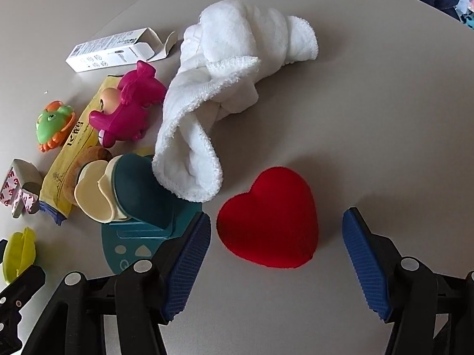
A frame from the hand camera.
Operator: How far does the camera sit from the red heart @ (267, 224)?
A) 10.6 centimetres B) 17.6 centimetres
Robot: A) 10.6 centimetres
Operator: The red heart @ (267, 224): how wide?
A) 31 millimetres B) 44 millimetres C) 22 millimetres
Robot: B) 44 millimetres
